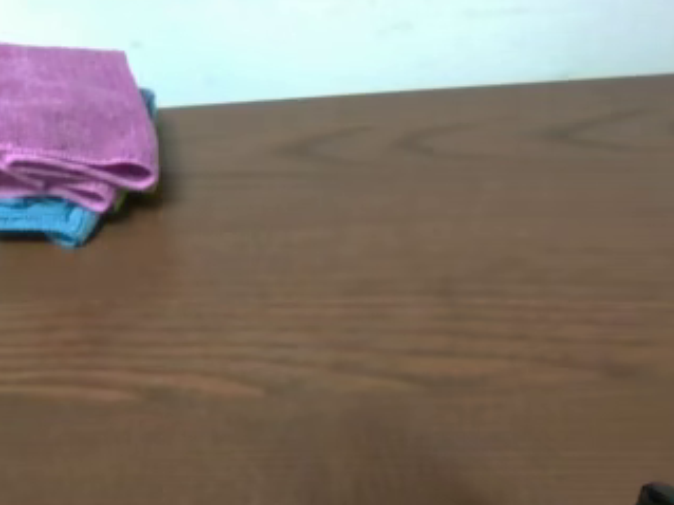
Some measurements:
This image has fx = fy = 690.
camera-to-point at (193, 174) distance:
51.6 centimetres
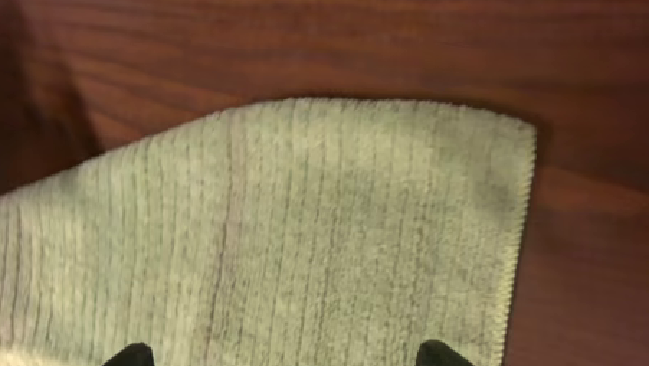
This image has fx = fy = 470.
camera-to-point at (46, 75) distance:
27.0 centimetres
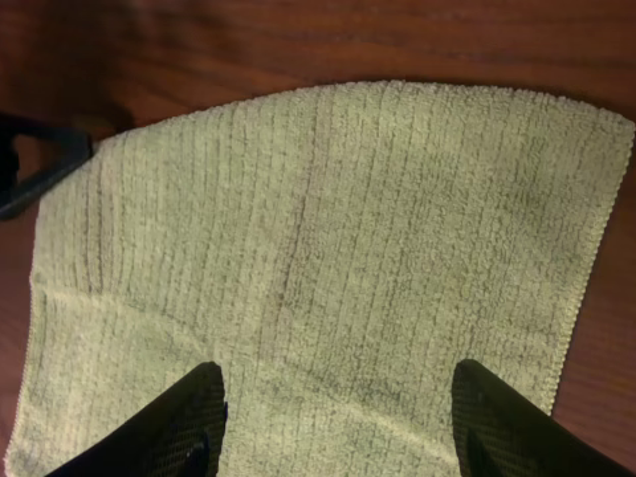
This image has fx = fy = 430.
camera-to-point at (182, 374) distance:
24.6 centimetres
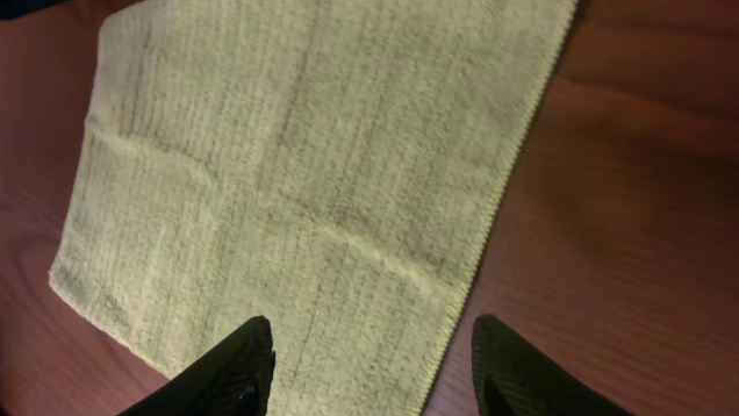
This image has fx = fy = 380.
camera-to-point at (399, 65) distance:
19.6 centimetres
